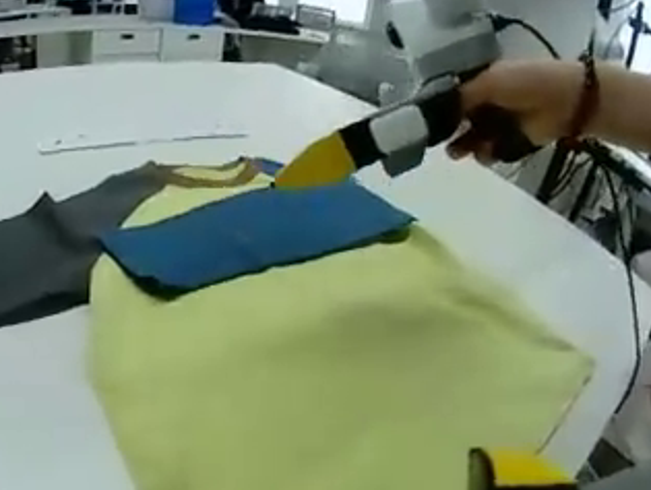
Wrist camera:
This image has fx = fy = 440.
> Is the spot at (368, 127) nearer the camera than the spot at (71, 189), or is it the reverse?
spot at (368, 127)
> Nearer to camera: the spot at (236, 282), or the spot at (178, 470)?
spot at (178, 470)
> Which one's nearer, the spot at (251, 139) or the spot at (435, 236)?
spot at (435, 236)
